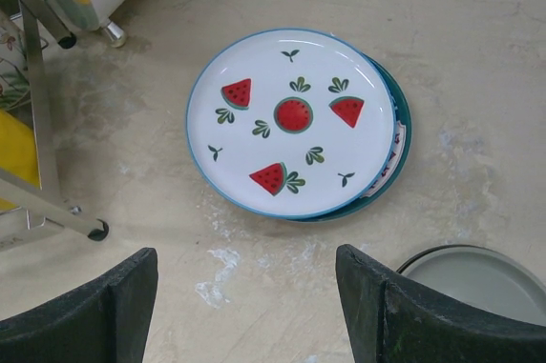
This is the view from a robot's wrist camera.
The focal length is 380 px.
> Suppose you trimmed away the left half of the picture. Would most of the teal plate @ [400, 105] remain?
yes
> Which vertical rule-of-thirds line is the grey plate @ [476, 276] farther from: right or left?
left
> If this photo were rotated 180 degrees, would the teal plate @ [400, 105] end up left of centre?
yes
